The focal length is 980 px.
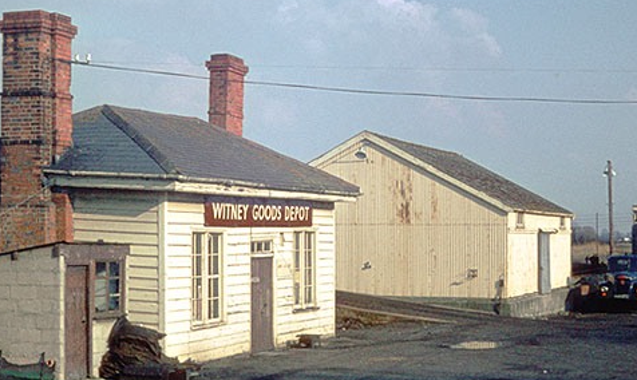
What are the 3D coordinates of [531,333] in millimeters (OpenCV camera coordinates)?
(5831, 3928, 26928)

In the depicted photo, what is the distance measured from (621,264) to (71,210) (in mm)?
24809

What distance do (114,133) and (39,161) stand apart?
2.33m

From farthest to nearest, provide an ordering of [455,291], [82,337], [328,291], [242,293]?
1. [455,291]
2. [328,291]
3. [242,293]
4. [82,337]

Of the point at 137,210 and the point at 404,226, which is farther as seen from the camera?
the point at 404,226

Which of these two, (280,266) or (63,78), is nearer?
(63,78)

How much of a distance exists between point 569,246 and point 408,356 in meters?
23.1

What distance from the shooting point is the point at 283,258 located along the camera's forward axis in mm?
23615

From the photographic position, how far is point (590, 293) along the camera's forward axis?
1507 inches

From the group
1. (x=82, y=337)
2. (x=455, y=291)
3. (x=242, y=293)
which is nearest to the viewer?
(x=82, y=337)

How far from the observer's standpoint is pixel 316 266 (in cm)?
2512

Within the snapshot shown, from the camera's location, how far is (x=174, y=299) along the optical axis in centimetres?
1922

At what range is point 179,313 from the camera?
19452 millimetres

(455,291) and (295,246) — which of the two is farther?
(455,291)

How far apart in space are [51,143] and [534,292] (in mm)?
22390

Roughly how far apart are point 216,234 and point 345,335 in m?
6.92

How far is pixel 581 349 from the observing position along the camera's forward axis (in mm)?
22576

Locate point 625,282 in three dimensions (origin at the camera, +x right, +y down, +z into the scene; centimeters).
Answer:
(1119, 338, 3589)

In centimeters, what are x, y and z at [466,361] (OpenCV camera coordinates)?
(307, 357, 2045)

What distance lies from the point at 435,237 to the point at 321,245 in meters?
9.19

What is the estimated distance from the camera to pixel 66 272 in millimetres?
17050

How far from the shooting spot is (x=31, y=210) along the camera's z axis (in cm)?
1914

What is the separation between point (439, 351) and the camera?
2253cm
